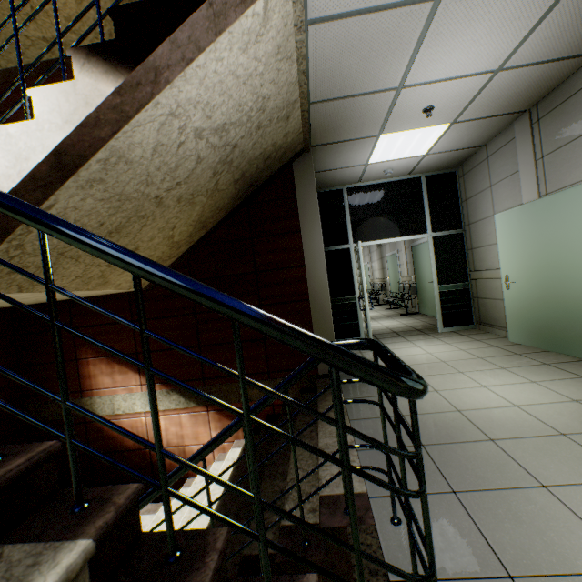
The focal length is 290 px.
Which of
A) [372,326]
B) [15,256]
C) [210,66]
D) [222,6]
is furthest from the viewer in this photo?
[372,326]

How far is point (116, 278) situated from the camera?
344cm

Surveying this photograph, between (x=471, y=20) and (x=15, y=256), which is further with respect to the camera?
(x=471, y=20)

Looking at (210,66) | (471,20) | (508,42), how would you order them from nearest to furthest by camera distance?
(210,66) < (471,20) < (508,42)

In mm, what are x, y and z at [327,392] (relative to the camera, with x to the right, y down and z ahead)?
(445, 1224, 3514)

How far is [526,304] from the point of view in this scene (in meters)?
4.18

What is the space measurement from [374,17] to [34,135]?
2496 mm

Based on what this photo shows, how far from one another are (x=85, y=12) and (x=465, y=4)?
2646 mm

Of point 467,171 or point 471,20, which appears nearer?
point 471,20

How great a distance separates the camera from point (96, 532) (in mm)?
821

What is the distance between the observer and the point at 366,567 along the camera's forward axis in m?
1.33

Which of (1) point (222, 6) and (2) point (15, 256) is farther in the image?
(2) point (15, 256)

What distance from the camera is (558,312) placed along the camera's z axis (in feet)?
12.1

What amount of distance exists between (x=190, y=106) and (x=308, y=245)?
243 cm

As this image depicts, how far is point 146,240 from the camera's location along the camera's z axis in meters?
3.20

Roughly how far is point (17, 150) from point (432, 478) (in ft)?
10.5

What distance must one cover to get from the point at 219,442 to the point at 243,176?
2.90 metres

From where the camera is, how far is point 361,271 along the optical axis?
17.1 ft

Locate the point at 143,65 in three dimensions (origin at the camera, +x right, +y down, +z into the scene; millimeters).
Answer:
(-821, -1255, 1616)

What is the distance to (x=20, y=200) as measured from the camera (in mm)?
916

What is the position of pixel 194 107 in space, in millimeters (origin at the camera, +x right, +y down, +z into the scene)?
(-703, -1331, 2113)

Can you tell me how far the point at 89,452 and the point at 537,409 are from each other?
324 cm

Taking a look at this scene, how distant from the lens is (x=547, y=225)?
370cm
